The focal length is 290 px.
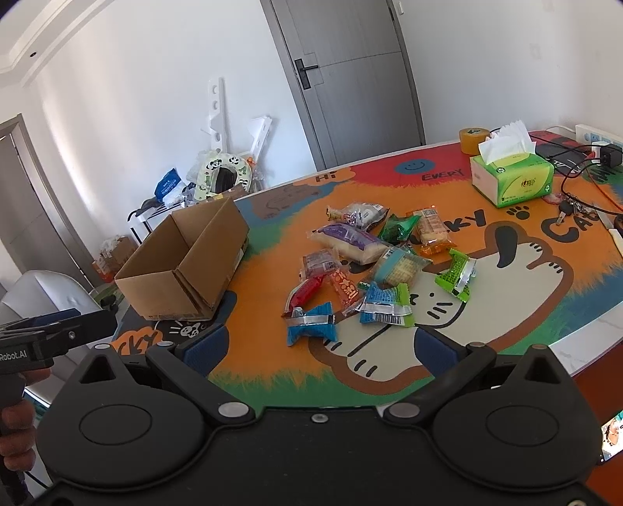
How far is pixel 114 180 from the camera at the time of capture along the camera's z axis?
2.015 meters

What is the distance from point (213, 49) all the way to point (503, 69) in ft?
5.834

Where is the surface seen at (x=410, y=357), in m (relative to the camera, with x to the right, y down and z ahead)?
(0.089, 0.098, 0.263)

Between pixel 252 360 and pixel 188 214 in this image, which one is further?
pixel 188 214

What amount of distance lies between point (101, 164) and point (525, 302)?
282.1 cm

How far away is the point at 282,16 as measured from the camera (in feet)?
4.756

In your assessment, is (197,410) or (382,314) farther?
(382,314)

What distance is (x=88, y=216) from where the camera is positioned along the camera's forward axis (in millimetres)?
2194

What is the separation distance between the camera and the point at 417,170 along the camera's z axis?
0.589 m

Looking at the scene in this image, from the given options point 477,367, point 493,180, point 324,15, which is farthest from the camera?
point 324,15

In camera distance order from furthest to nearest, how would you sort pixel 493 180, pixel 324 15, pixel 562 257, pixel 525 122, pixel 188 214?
pixel 324 15 > pixel 525 122 > pixel 188 214 > pixel 493 180 > pixel 562 257

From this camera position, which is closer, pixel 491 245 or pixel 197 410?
pixel 197 410

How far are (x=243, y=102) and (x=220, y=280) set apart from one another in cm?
181.6

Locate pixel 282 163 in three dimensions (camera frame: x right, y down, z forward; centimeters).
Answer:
(-27.6, -68.7, 206.7)

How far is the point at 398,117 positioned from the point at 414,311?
6.529ft

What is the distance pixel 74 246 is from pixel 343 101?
277.9cm

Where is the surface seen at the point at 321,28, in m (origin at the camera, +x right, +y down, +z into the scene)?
(0.010, -1.535, 1.518)

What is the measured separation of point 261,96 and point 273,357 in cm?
193.7

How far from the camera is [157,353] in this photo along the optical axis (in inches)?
3.09

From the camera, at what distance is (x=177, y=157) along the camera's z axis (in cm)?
197.1

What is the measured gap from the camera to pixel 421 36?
127.1 centimetres

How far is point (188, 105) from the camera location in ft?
5.741

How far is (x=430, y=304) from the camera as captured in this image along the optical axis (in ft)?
1.007
